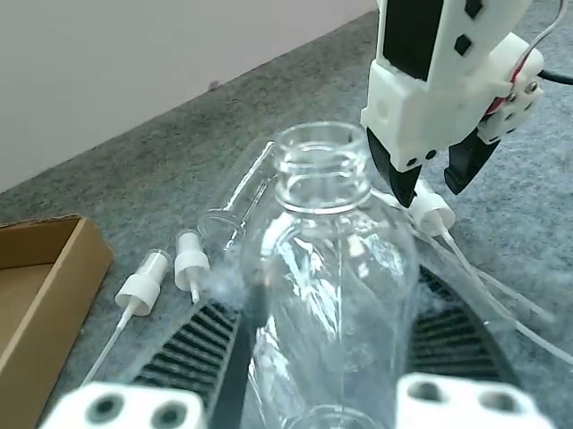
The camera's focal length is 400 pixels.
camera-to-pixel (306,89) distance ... 425 millimetres
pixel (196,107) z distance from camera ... 448 millimetres
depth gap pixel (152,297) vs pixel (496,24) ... 107 millimetres
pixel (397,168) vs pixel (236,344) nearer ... pixel (236,344)
